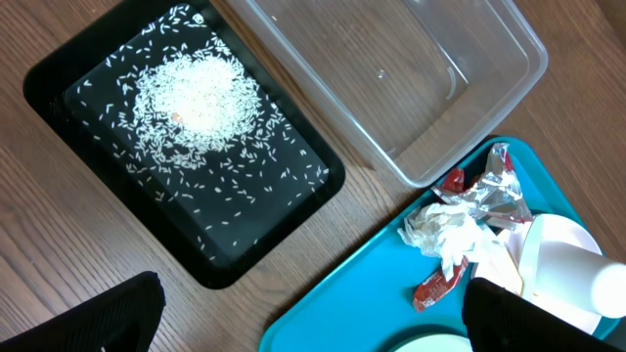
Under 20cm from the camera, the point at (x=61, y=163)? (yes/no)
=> No.
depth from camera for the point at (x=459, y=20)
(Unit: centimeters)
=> Roughly 33.3cm from the viewpoint.
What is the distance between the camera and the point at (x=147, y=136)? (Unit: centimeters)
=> I'd say 33.4cm.
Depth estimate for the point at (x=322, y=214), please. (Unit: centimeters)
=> Approximately 36.8cm.
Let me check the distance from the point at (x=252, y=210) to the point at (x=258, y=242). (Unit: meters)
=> It comes to 0.036m.
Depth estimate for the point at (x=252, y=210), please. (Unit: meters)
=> It's roughly 0.352m from the lens.
